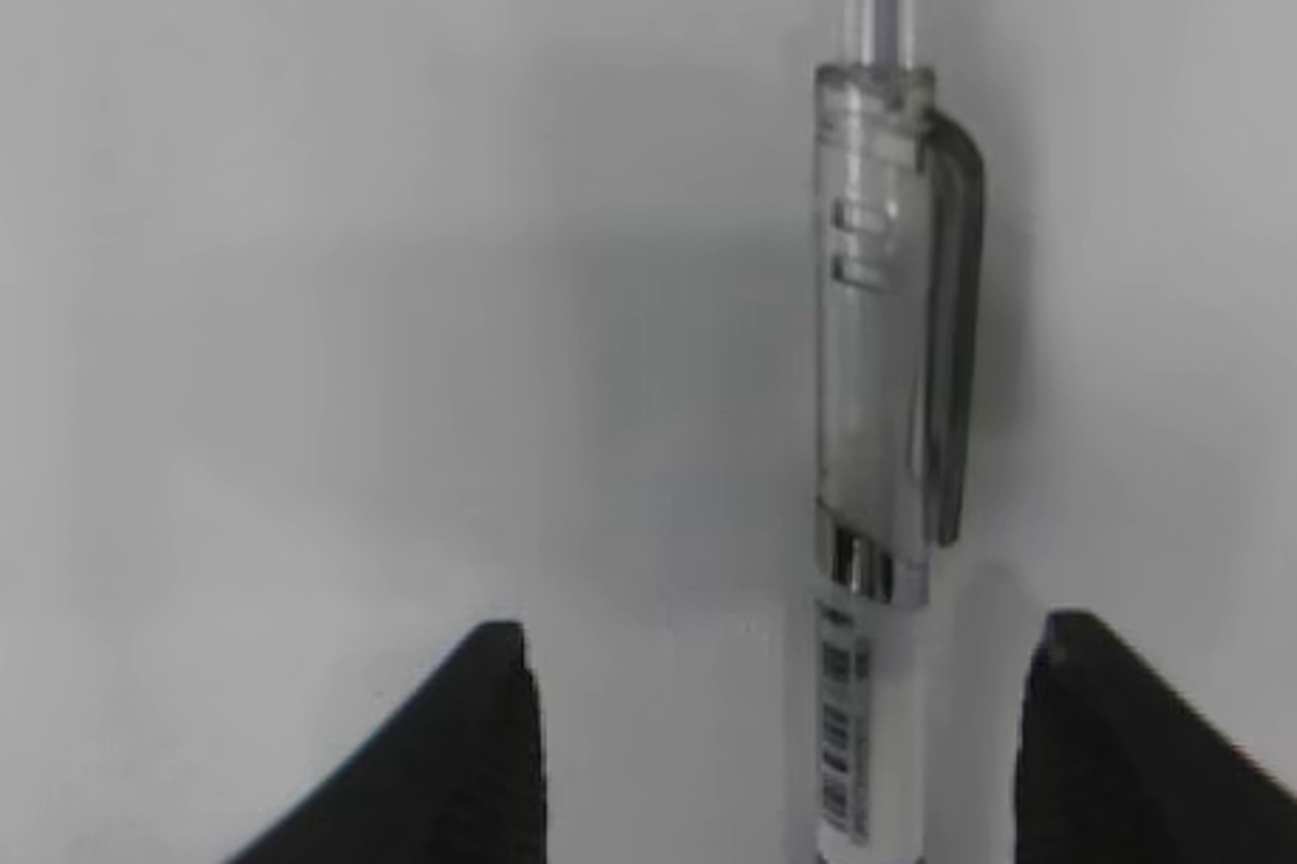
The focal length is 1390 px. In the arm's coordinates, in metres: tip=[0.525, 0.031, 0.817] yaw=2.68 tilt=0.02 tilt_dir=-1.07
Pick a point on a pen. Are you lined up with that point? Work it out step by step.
Pen: pixel (901, 177)
Where the gripper would land: (771, 493)
Gap right in the image ≈ 0.012 m
Gap up in the image ≈ 0.036 m
Image right, in the arm's axes = (cos(yaw), sin(yaw)) = (cos(2.68), sin(2.68)) = (-0.895, 0.445)
Image up, in the arm's axes = (-sin(yaw), cos(yaw)) = (-0.445, -0.895)
Move = gap right * image right + gap up * image up = 0.012 * (-0.895, 0.445) + 0.036 * (-0.445, -0.895) = (-0.027, -0.027) m
Goal = tip + move = (0.525, 0.031) + (-0.027, -0.027) = (0.498, 0.004) m
Distance to move = sqrt((-0.027)^2 + (-0.027)^2) = 0.038 m
Lined up (within 0.02 m)? 0.038 >= 0.02, so no
